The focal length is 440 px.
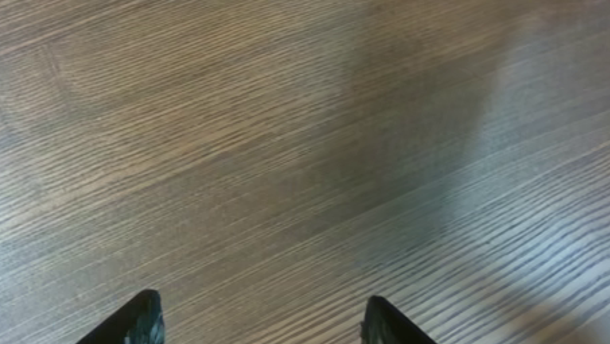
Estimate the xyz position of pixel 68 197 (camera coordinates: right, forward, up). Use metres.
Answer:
(-0.146, 0.257, -0.016)

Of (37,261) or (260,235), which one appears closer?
(37,261)

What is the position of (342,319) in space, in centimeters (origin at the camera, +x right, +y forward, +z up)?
(2.7, 32.9, -10.8)

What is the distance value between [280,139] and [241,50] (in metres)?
0.066

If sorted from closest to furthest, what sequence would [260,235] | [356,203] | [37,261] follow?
[37,261], [260,235], [356,203]

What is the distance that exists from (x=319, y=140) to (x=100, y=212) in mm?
154

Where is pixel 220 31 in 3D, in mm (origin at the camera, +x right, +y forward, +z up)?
(-56, 283, 93)

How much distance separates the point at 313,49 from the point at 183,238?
0.157 meters

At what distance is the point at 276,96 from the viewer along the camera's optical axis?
300mm

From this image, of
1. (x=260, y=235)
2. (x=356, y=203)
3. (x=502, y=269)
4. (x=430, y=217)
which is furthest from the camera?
(x=502, y=269)

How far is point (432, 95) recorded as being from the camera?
0.344m

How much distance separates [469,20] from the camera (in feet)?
1.153

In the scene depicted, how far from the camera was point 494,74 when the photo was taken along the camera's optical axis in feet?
1.193

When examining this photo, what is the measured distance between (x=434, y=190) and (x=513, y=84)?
11.4cm

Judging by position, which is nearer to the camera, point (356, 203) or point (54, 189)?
point (54, 189)

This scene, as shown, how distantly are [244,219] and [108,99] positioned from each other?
0.117m

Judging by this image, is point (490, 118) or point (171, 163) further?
point (490, 118)

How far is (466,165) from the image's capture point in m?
0.359

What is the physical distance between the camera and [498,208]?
37.3 cm

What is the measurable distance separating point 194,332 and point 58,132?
156 mm

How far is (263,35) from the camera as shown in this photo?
0.963 feet

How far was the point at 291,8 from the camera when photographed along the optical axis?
0.300 meters

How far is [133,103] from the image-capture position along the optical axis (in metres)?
0.267
